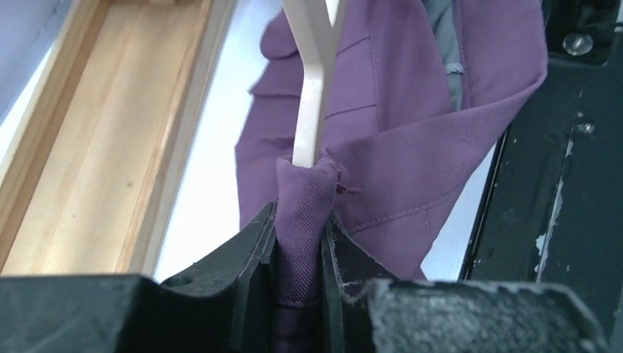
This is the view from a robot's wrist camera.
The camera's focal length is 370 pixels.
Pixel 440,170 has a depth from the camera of 16.4 cm.
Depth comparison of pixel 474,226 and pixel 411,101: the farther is pixel 474,226.
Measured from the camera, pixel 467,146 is 16.4 cm away.
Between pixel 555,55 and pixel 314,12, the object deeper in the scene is pixel 555,55.
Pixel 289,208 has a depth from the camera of 10.5 cm.
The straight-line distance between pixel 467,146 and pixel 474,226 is 26.5 cm.
